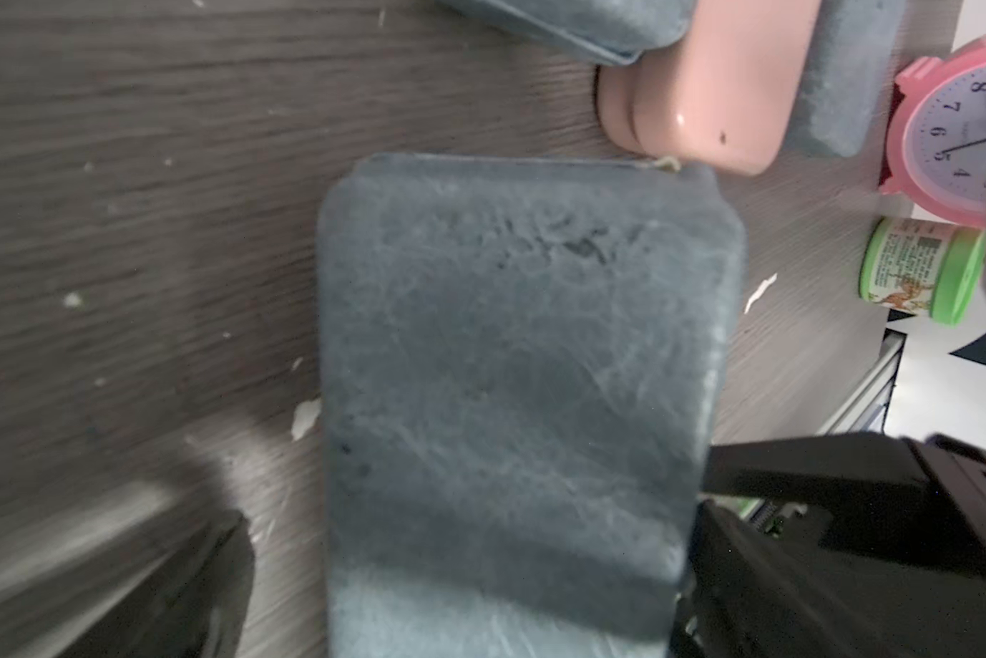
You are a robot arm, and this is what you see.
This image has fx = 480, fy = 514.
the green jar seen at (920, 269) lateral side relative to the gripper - Right
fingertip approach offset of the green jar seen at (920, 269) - 8.9 in
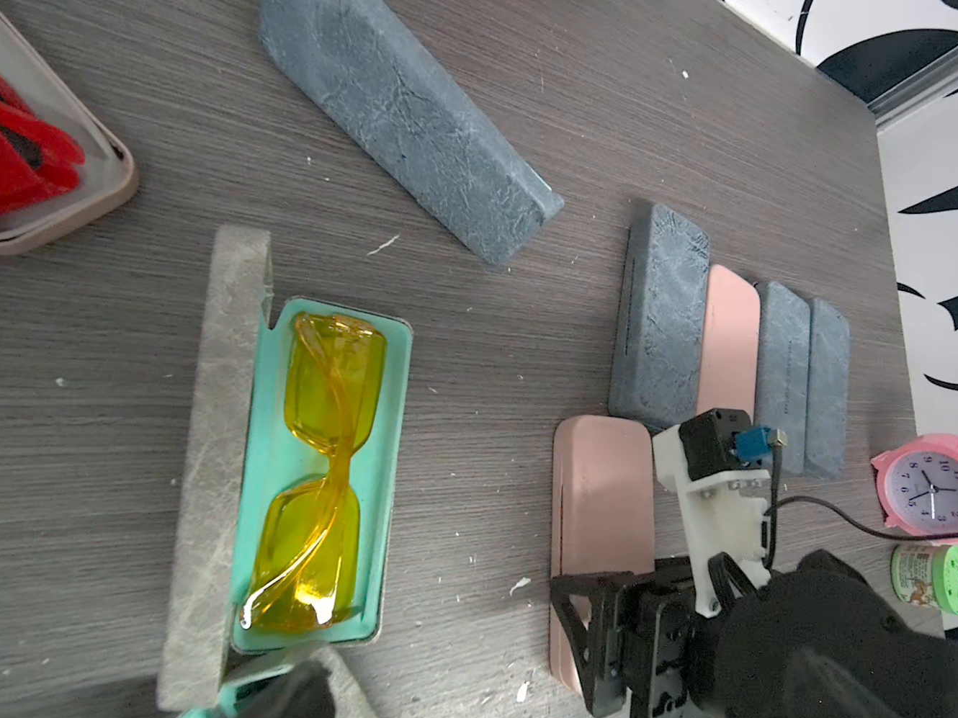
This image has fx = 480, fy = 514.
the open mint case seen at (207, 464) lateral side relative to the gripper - Left
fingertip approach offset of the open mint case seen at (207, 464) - 3.0 in
